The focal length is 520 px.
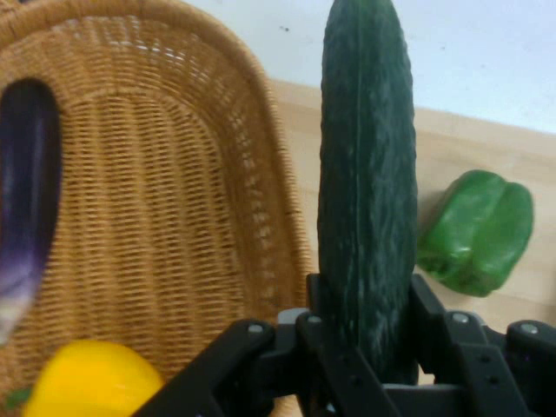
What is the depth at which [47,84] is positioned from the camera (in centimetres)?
40.9

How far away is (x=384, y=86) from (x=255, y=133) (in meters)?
0.230

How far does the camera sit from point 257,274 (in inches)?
14.86

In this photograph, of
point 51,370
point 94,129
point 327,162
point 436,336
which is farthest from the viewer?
point 94,129

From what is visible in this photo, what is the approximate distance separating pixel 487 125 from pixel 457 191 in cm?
11.2

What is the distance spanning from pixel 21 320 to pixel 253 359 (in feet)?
0.984

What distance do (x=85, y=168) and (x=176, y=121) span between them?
0.079 m

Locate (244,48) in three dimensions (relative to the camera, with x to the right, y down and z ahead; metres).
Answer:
(-0.024, -0.114, 0.377)

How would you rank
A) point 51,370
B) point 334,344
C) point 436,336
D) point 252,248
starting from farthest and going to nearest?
1. point 252,248
2. point 51,370
3. point 436,336
4. point 334,344

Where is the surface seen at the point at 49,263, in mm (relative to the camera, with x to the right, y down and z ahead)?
(-166, 40, 384)

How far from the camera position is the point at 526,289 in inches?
15.56

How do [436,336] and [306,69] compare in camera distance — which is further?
[306,69]

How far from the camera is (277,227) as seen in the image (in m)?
0.356

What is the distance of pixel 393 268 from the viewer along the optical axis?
152 millimetres

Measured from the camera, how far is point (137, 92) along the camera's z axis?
0.429 metres

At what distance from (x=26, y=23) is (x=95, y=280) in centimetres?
19.6

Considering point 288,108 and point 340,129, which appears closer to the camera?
point 340,129

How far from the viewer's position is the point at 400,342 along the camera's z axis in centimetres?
15.2

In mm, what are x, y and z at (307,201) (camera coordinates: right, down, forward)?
(23, -5, 413)

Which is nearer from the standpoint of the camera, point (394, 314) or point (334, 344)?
point (334, 344)

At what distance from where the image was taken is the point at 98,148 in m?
0.415

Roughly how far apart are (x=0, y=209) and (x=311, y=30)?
0.934 ft

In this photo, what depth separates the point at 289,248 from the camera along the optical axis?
1.115ft
